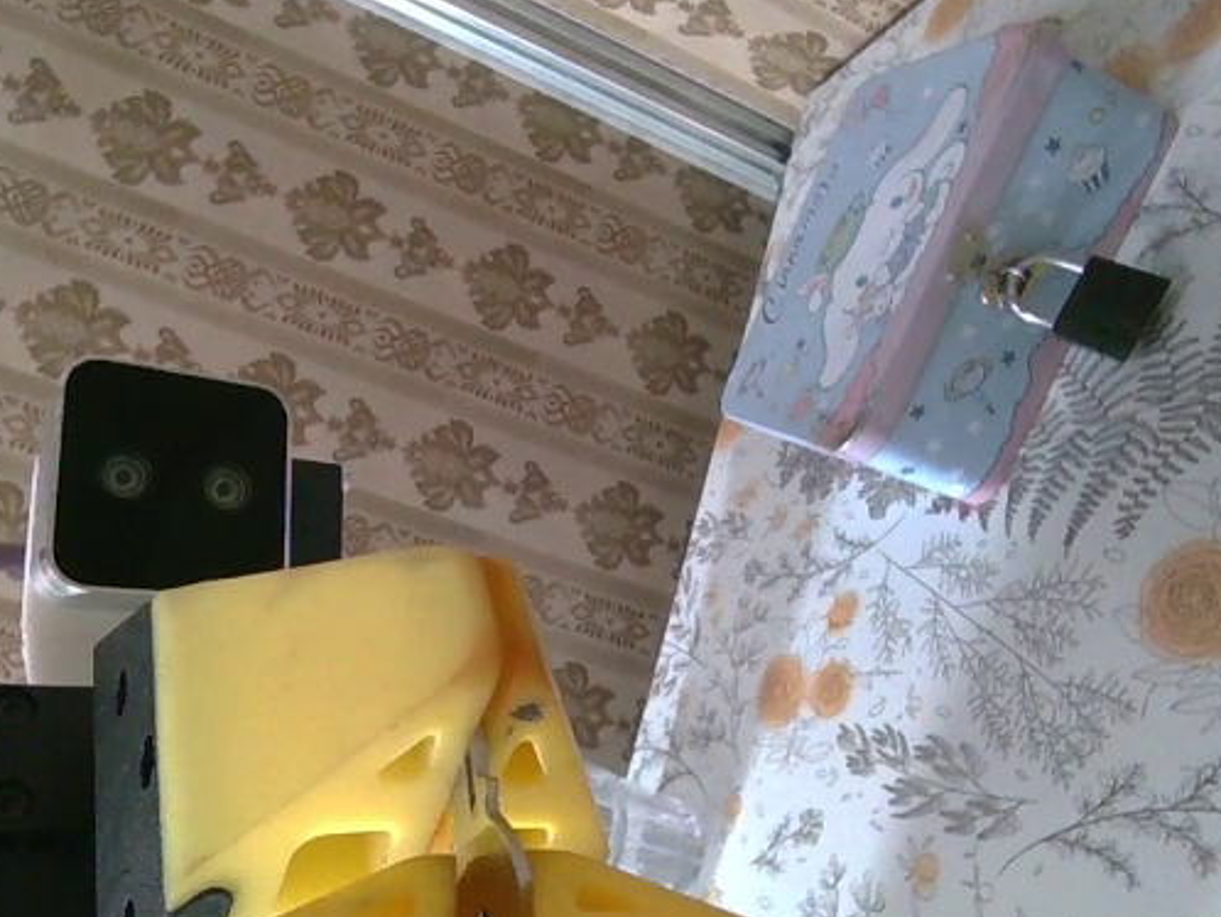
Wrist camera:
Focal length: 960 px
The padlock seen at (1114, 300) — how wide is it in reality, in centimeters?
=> Something like 2.8 centimeters.
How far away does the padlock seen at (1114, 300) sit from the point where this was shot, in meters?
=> It's roughly 0.347 meters from the lens.
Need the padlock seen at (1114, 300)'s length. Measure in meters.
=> Around 0.054 meters, longest side.
